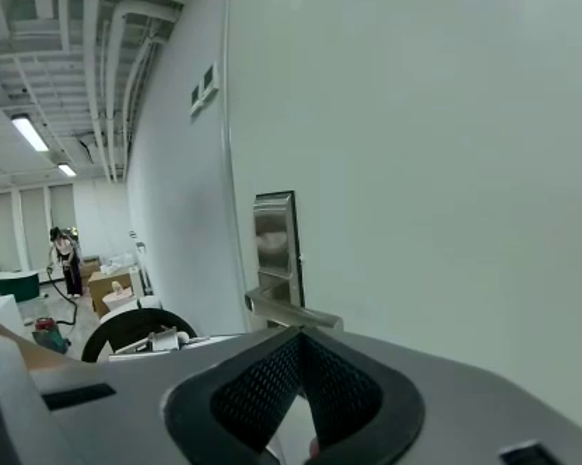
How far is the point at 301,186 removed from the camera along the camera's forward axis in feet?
0.780

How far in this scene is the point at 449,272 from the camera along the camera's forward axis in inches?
5.75

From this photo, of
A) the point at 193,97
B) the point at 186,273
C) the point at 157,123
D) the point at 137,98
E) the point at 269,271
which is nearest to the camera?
the point at 269,271

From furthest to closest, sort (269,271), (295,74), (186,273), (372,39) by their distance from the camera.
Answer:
(186,273)
(269,271)
(295,74)
(372,39)

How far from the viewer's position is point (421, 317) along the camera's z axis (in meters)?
0.167

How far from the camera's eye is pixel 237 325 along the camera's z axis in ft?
1.909

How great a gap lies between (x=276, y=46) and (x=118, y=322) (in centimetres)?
126.6

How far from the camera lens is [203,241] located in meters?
0.666

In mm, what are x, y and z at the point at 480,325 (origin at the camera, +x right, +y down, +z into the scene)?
(157, 81, 131)

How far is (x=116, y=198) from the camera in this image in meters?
3.811

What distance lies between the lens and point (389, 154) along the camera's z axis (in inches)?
6.46

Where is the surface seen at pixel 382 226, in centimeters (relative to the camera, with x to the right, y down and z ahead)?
(8.3, -0.5, 18.1)

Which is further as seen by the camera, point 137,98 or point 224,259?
point 137,98

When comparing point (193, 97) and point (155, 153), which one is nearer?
point (193, 97)

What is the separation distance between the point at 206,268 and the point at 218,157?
1.242 ft

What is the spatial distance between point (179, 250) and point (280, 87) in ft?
3.044

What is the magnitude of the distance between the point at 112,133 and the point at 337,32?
327.3 centimetres

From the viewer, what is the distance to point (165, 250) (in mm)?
1267

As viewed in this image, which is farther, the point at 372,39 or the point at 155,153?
the point at 155,153

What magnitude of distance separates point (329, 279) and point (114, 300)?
330.6 centimetres

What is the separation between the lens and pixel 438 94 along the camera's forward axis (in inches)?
4.92

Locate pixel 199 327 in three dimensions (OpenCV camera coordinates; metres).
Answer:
(-0.454, 0.469, 0.959)

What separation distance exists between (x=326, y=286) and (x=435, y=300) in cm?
11.7
